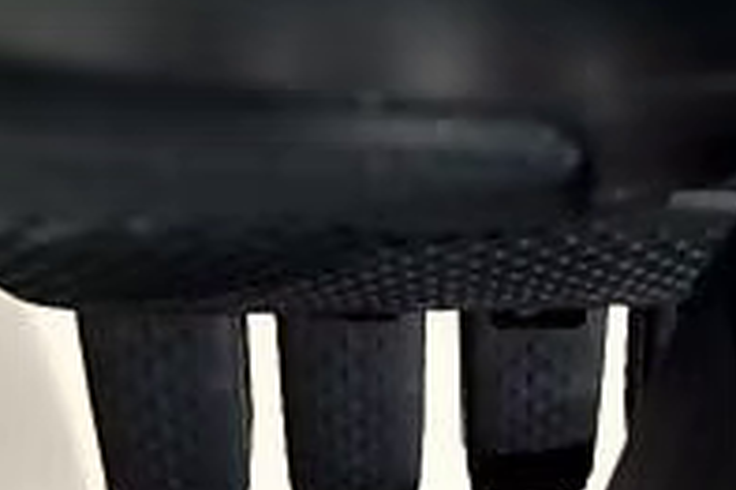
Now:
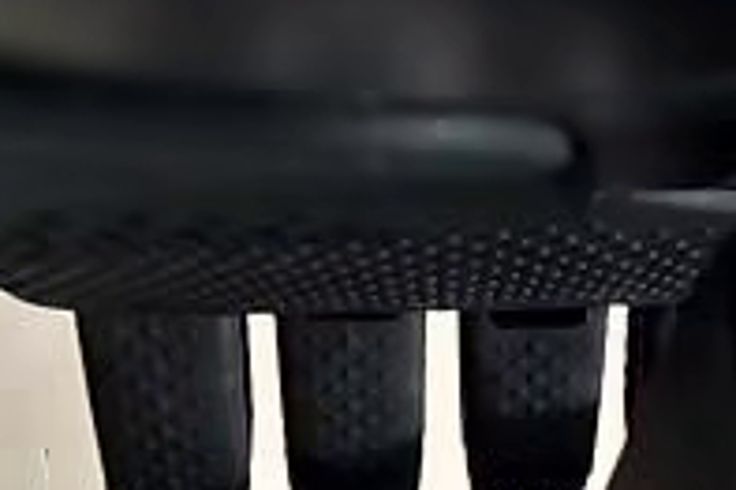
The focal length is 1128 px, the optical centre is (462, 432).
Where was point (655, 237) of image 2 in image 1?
on the gripper
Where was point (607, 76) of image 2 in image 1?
on the gripper
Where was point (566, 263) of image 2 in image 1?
on the gripper
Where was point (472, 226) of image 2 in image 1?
on the gripper
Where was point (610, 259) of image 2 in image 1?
on the gripper
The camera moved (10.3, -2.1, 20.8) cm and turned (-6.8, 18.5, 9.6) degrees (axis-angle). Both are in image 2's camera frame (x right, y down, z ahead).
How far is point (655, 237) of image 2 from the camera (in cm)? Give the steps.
In image 1: it moves with the camera, so can't triangulate
Depth ≈ 8.8 cm
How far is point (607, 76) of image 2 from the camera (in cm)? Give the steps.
In image 1: it moves with the camera, so can't triangulate
Depth ≈ 6.2 cm
